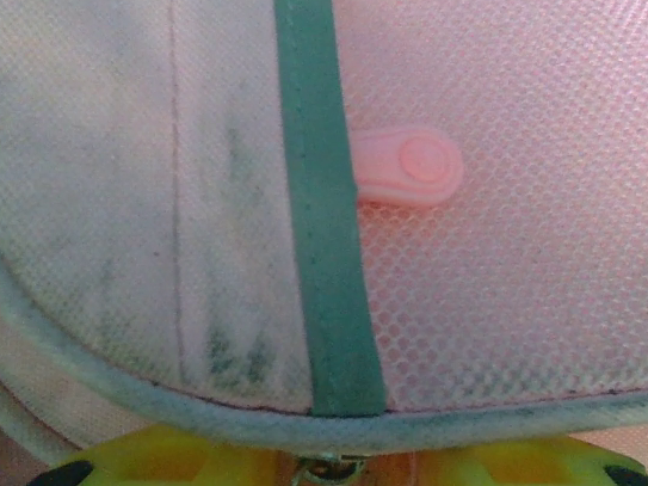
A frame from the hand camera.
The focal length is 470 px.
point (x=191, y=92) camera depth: 9 cm
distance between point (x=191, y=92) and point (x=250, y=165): 2 cm
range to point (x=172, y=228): 8 cm
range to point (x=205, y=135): 9 cm
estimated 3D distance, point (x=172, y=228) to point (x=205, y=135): 2 cm
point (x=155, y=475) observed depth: 7 cm
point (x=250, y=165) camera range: 8 cm
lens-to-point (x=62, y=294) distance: 8 cm
